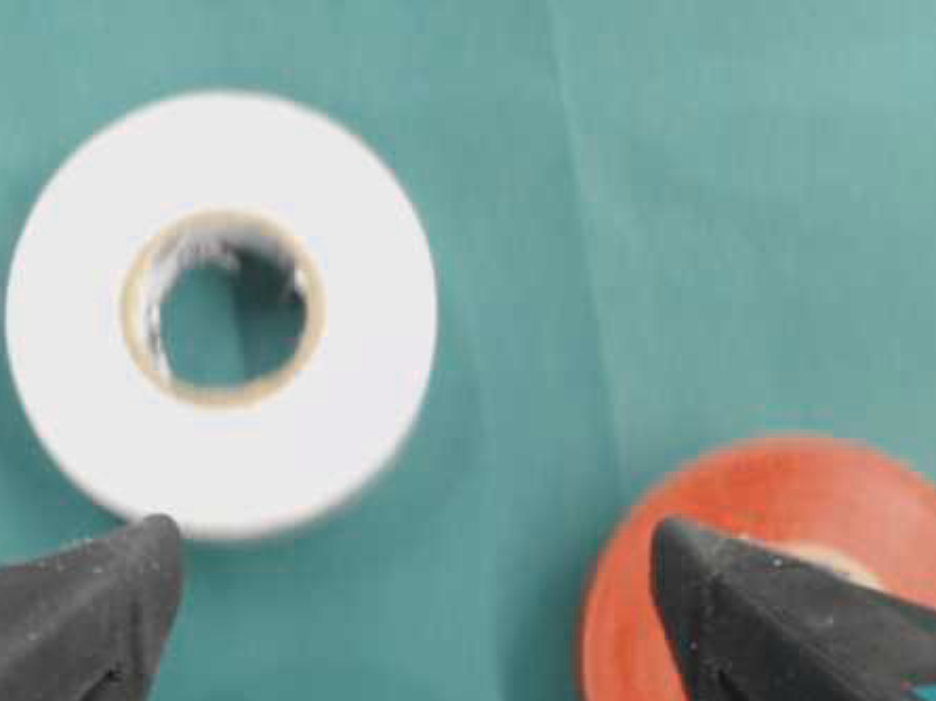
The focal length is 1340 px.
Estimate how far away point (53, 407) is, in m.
0.231
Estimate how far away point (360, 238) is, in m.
0.233
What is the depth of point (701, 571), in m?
0.140
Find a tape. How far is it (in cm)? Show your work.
Position in the image: (211, 177)
Opposite edges: (221, 93), (221, 537)
Size in the image = 537 - 93 = 444 px
Real size ~ 7.8 cm
Distance = focal length * real size / size in the image = 1340 * 7.8 / 444 = 23.5 cm
